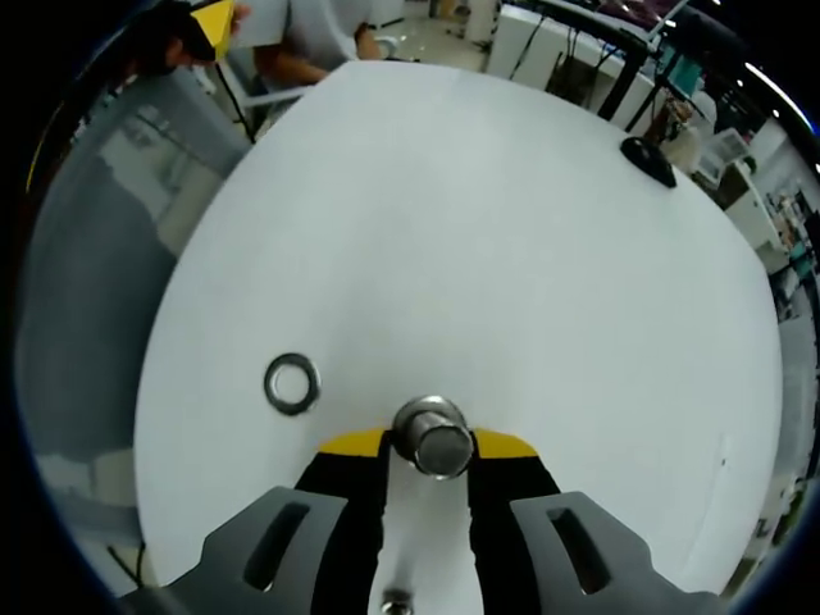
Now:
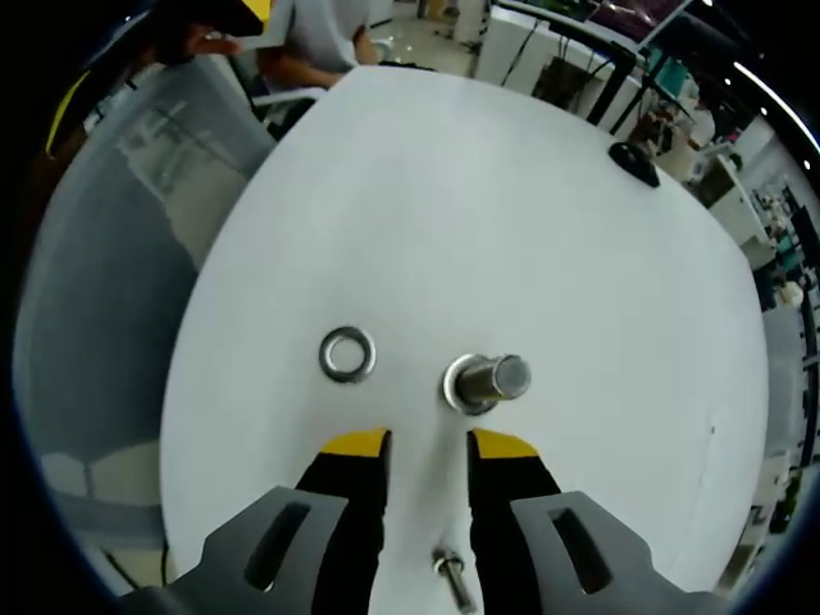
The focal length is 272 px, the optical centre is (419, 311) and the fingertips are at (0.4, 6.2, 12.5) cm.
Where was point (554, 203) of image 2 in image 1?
[556, 203]
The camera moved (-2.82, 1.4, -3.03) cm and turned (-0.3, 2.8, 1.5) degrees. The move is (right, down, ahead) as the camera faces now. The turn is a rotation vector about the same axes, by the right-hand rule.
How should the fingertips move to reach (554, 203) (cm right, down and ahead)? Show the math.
In image 1: (556, 203)
Lens distortion: too large to triangulate
Depth by eye ≈ 22.3 cm
Right of the camera ≈ 12.9 cm
Down from the camera ≈ -10.4 cm
From the fingertips = (right, down, depth) - fingertips = (12.9, -10.4, 22.3) - (0.4, 6.2, 12.5) = (12.5, -16.6, 9.8) cm
Is that point where the fingertips would close? no
